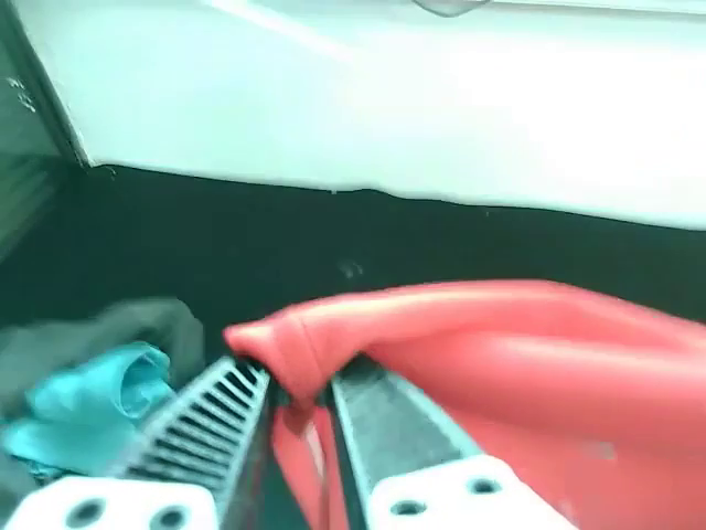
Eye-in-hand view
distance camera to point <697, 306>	458 mm
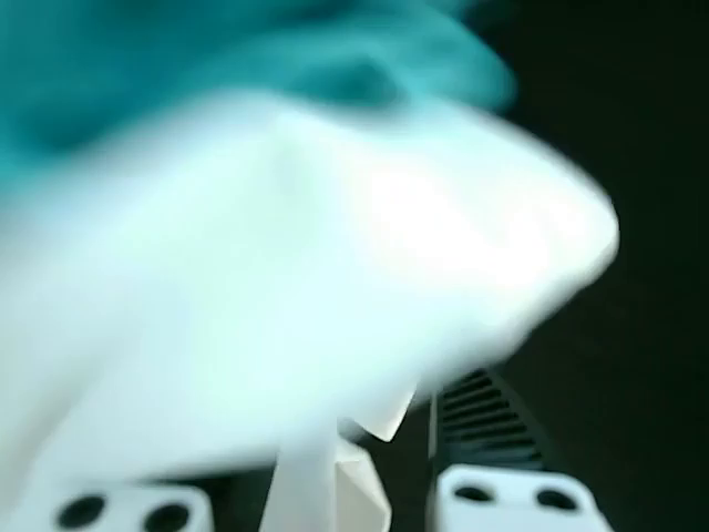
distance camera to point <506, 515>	84 mm
